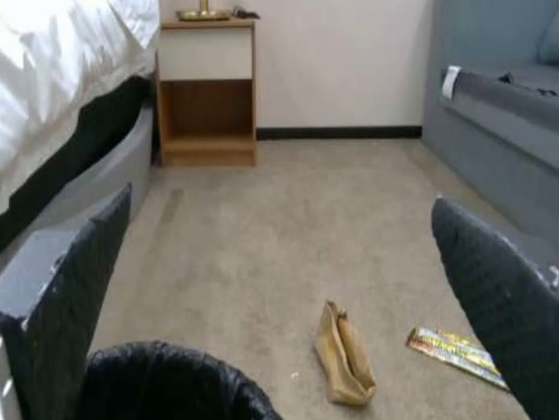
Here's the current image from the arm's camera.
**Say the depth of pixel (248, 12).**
1.749 meters

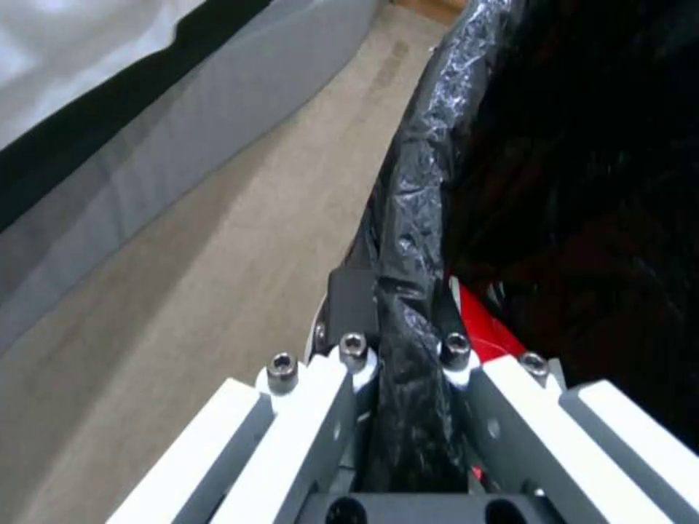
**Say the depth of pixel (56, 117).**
0.337 meters

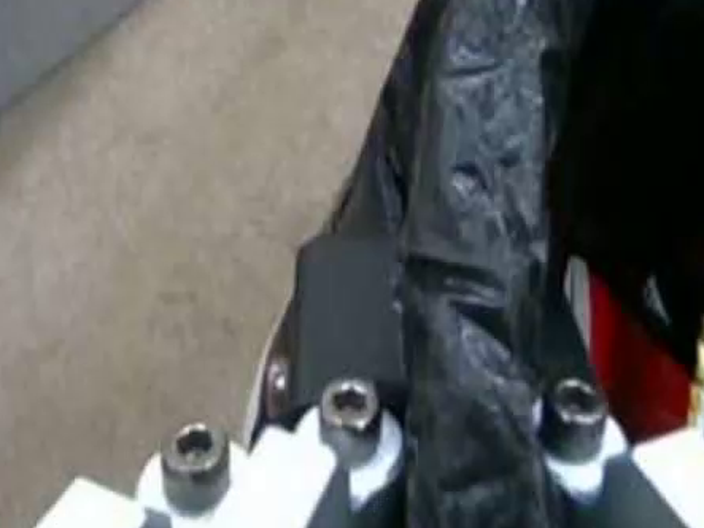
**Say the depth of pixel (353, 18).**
0.777 meters

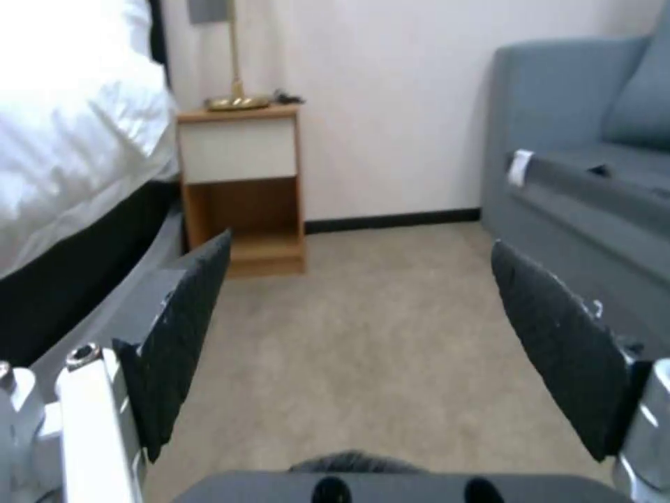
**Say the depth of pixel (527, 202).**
1.198 meters

